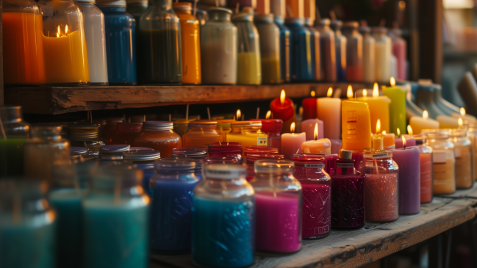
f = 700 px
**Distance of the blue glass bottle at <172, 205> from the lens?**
86.6 cm

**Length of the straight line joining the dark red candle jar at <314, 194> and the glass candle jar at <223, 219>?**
18.1 cm

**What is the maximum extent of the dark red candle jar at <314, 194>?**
11.5 cm

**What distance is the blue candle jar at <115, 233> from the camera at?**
73.0 cm

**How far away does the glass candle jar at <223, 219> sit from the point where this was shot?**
81.7 cm

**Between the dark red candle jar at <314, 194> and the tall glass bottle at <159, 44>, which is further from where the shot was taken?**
the tall glass bottle

